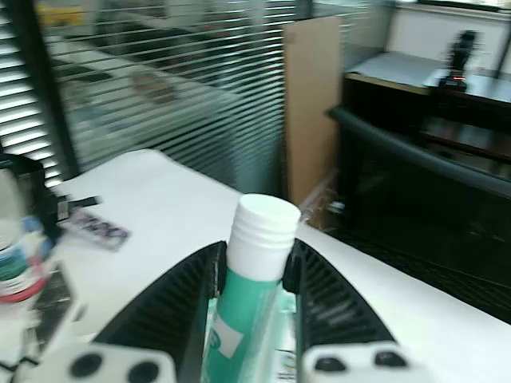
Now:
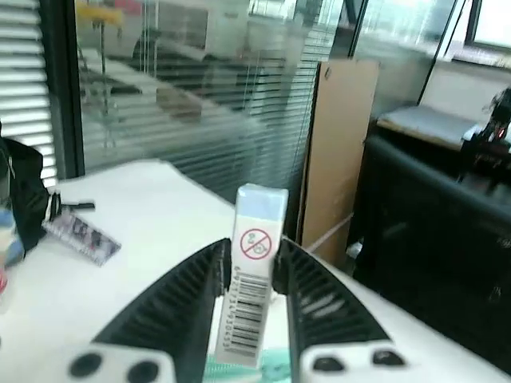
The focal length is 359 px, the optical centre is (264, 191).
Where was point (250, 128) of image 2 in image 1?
[227, 101]
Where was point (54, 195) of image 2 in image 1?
[62, 197]
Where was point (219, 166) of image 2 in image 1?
[203, 140]
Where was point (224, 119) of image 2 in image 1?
[201, 96]
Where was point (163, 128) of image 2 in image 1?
[145, 113]
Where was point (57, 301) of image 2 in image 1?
[85, 285]
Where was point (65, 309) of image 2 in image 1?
[93, 291]
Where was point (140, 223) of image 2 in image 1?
[140, 208]
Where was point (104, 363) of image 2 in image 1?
on the gripper
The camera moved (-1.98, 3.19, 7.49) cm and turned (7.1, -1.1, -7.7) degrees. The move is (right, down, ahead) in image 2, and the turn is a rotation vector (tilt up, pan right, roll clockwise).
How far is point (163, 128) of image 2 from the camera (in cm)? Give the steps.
Match in image 1: (145, 113)
Lens distortion: small
Without the rotation = (145, 113) rotated by (-7.1, 1.1, 7.7) degrees = (163, 145)
Disparity in y = 145 - 128 = 17 px
Pixels from centre = 145 - 191 = -46 px
Depth = (focal length · move down - pixels from centre · move ahead) / disparity = (359 · 3.19 - (-46) · 7.49) / 17 = (1145.21 - (-344.54)) / 17 = 1489.75 / 17 = 87.6 cm
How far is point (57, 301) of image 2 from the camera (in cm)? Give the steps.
Match in image 1: (85, 285)
Lens distortion: small
Without the rotation = (85, 285) rotated by (-7.1, 1.1, 7.7) degrees = (73, 307)
Disparity in x = 73 - 57 = 16 px
Pixels from centre = 73 - 264 = -191 px
Depth = (focal length · move right - pixels from centre · move ahead) / disparity = (359 · (-1.98) - (-191) · 7.49) / 16 = (-710.82 - (-1430.59)) / 16 = 719.77 / 16 = 45.0 cm
